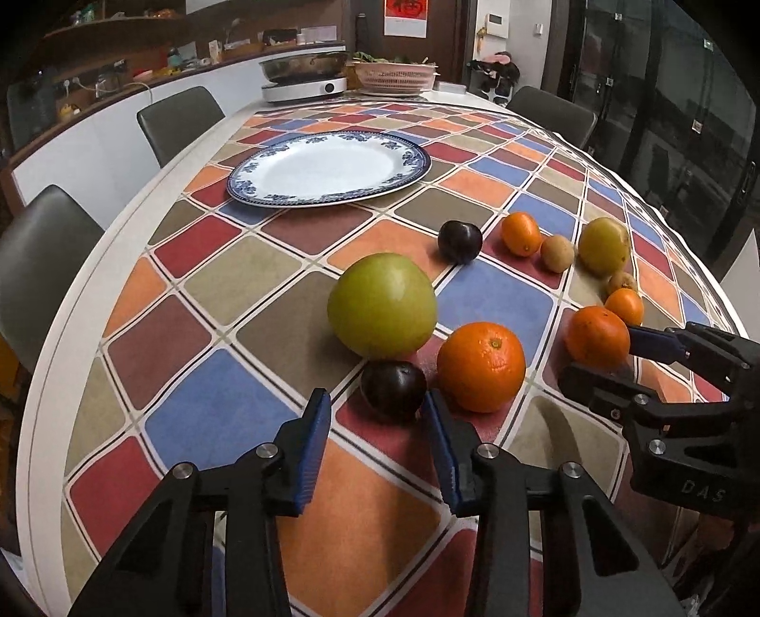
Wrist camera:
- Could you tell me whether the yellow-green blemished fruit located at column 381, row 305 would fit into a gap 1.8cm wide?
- nope
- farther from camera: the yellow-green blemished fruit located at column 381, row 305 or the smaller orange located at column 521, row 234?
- the smaller orange
